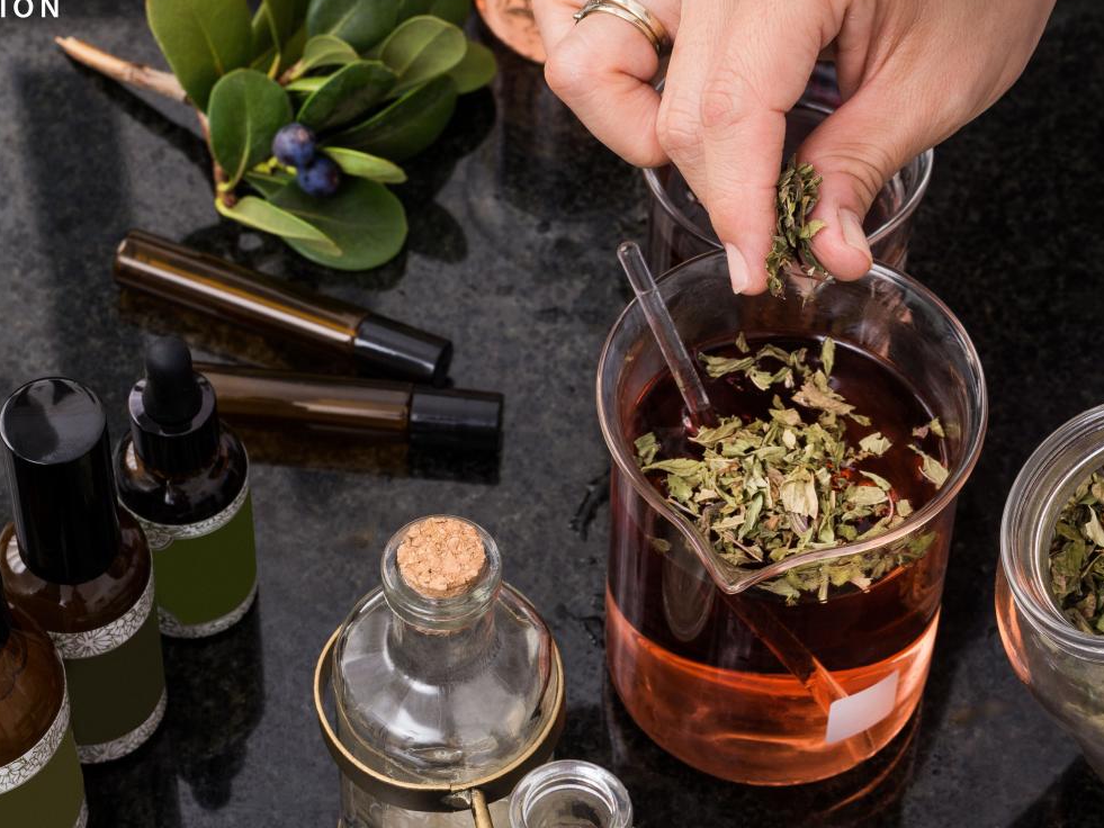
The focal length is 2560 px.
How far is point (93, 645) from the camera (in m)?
0.627
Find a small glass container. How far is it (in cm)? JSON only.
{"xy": [806, 115], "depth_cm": 72.5}
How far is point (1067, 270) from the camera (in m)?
0.791
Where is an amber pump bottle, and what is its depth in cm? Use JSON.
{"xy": [82, 565], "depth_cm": 60.9}
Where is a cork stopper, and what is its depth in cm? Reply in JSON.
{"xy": [440, 557], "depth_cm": 59.5}
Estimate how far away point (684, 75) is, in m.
0.648
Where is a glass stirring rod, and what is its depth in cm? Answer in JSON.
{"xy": [665, 334], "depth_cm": 65.1}
